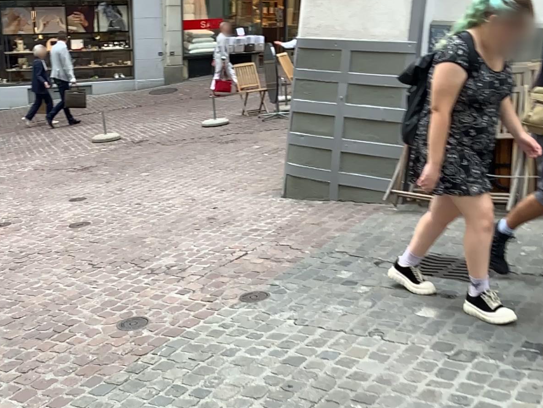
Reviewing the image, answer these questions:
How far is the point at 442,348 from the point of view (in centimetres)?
341

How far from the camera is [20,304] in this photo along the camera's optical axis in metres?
4.45

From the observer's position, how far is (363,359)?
11.0ft

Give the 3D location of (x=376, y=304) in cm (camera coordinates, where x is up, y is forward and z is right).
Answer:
(-54, 401, 56)

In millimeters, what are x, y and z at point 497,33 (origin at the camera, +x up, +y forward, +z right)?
(744, 3278, 975)

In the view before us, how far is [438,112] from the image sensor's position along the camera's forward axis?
3398 millimetres

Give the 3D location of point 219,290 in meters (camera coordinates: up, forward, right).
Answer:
(-0.52, 4.41, -0.32)

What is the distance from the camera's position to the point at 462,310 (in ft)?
12.6

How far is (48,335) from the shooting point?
3.94 m

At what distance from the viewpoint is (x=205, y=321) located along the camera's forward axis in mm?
3951

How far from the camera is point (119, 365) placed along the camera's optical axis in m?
3.49

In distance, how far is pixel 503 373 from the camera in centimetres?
315
